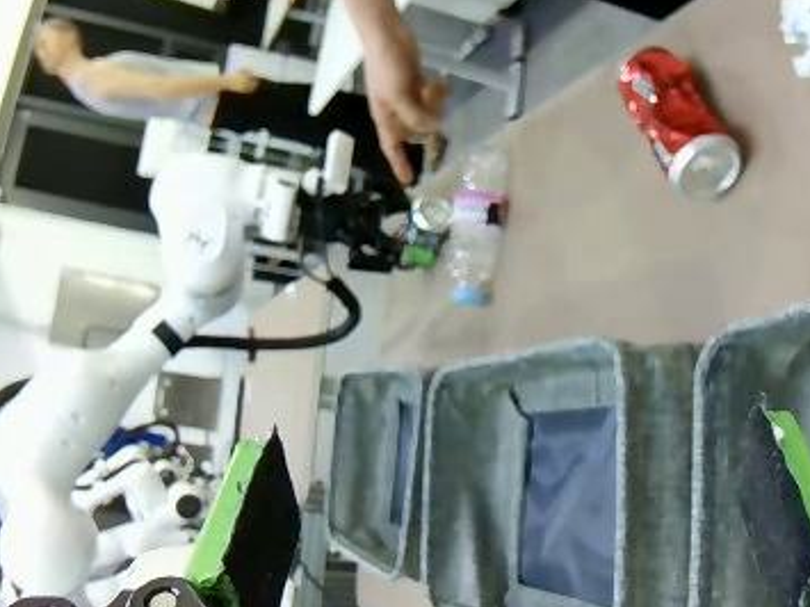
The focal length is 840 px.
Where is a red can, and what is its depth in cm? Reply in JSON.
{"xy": [697, 151], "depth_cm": 52.8}
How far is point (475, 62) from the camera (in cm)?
337.8
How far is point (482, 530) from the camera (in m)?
0.716
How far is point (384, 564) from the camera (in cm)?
84.8
